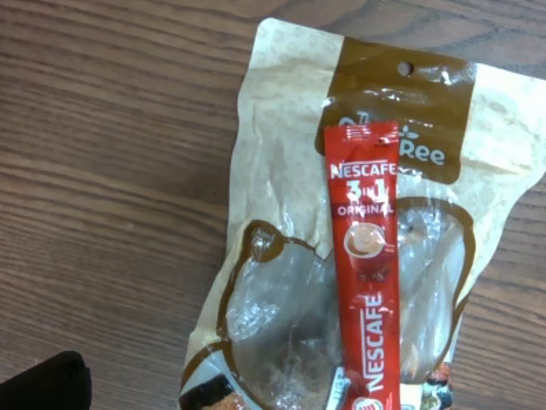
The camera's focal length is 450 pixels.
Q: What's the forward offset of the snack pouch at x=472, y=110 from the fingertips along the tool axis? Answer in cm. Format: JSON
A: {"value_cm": 14.8}
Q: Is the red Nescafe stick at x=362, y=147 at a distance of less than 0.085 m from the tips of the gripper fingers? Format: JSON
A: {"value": false}
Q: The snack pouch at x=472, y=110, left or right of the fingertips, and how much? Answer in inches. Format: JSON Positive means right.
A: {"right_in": 2.9}
